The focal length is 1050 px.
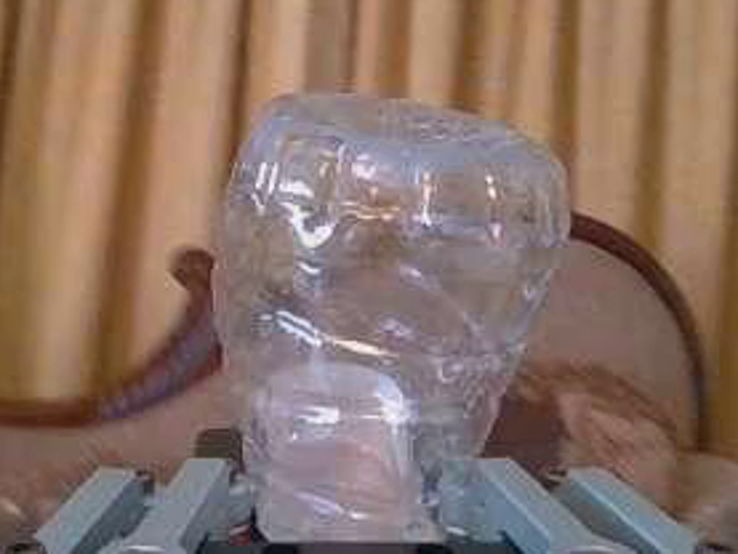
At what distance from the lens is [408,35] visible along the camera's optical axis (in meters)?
2.155

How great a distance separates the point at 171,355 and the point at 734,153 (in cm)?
126.0

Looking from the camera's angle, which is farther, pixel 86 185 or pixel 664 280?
pixel 86 185

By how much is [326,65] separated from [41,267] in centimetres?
72.4

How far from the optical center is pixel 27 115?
210.2 centimetres

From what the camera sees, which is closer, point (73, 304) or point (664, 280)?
point (664, 280)

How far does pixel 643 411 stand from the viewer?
141.6cm

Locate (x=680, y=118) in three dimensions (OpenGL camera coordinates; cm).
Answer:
(64.1, 33.1, -219.5)

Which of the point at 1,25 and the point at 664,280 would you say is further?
the point at 1,25

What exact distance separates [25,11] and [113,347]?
0.718 metres

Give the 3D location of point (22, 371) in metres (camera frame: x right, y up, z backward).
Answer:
(-0.723, -0.197, -2.141)

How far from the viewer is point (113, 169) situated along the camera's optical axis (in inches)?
82.63

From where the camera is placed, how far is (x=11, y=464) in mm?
1497

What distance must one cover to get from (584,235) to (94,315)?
3.365ft

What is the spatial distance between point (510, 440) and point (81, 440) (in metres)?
0.647

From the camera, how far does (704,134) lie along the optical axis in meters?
2.187

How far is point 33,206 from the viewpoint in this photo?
2.123m

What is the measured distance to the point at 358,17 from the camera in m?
2.146

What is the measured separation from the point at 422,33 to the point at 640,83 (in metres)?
0.466

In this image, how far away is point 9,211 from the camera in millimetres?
2104

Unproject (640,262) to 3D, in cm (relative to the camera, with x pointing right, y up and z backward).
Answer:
(41.4, 2.5, -164.0)
